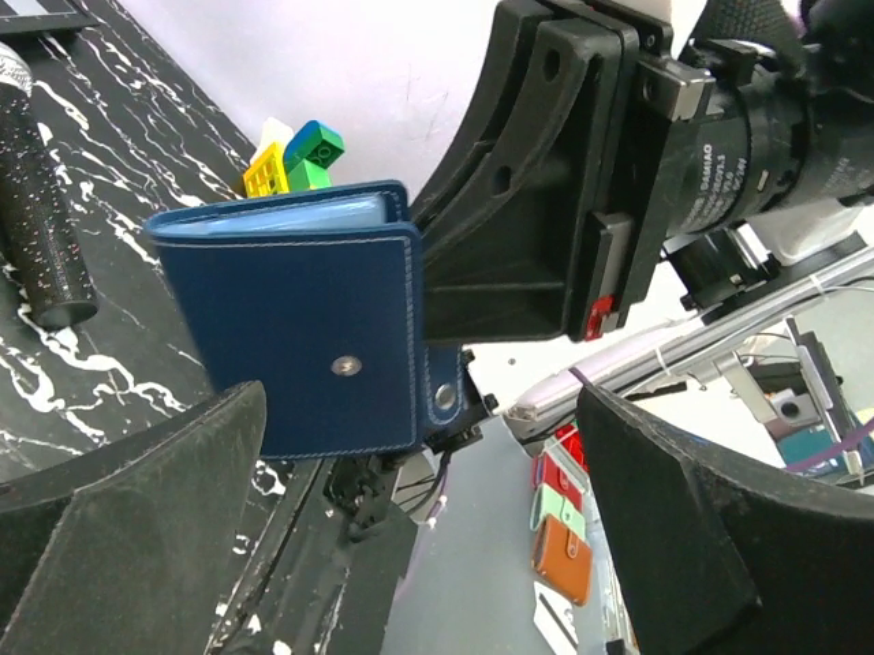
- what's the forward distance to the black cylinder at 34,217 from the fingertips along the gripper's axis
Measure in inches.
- 8 inches
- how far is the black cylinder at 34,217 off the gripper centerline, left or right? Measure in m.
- 0.27 meters left
